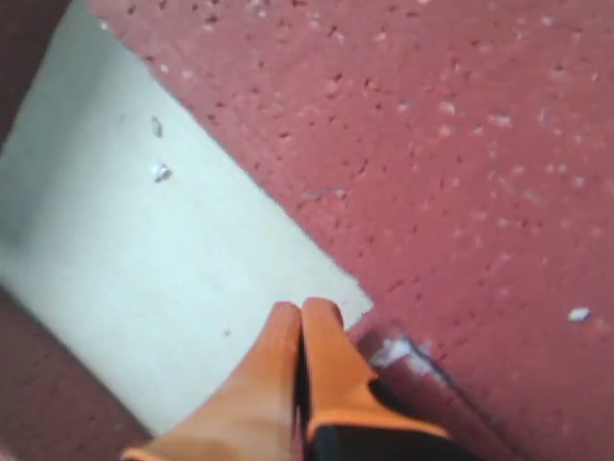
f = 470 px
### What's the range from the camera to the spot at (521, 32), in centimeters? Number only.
10.0

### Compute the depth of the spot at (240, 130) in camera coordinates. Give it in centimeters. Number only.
11.6

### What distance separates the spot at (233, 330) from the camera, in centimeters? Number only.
17.8

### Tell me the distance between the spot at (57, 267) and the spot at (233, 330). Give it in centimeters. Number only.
7.6

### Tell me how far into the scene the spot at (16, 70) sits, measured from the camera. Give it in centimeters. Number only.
17.1

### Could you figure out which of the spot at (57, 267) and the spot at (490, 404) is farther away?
spot at (57, 267)

